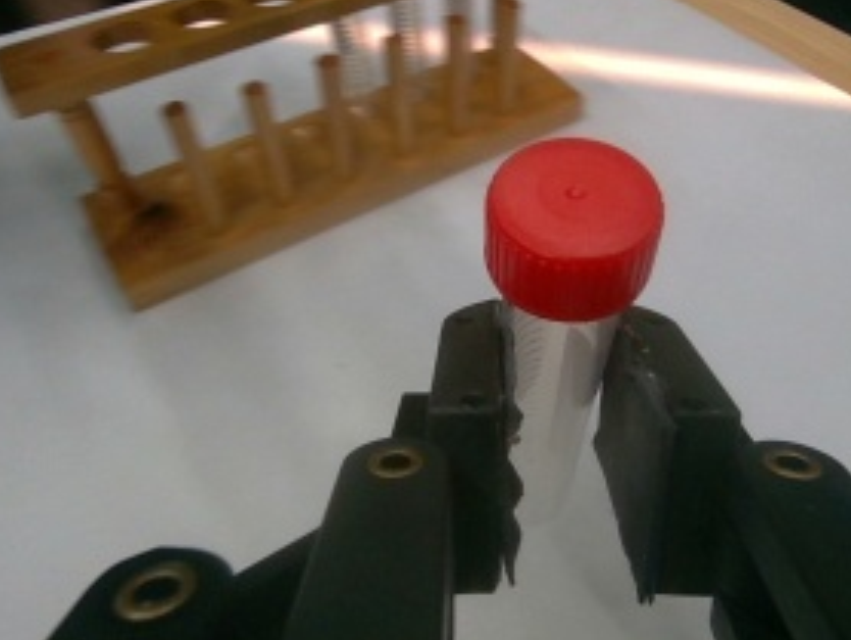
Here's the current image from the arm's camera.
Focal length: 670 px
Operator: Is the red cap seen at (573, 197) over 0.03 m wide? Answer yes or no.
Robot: no
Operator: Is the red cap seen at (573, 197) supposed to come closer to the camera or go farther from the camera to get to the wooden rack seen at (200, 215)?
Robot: farther
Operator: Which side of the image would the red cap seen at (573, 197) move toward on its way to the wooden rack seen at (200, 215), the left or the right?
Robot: left
